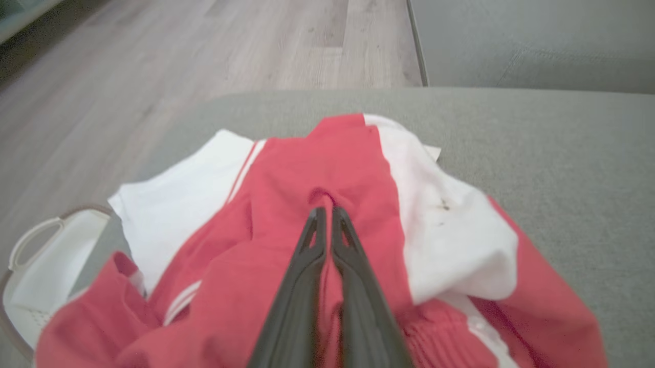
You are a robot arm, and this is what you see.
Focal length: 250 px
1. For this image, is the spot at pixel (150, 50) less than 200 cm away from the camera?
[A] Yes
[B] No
A
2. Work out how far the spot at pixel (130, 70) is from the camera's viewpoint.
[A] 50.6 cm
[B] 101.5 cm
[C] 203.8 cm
B
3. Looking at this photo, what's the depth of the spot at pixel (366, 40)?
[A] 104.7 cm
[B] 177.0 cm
A
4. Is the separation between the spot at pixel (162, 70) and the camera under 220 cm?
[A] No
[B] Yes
B
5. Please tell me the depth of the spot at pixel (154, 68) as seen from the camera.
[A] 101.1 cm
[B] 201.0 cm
A
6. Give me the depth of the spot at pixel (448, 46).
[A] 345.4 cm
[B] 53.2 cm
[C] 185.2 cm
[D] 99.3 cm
B
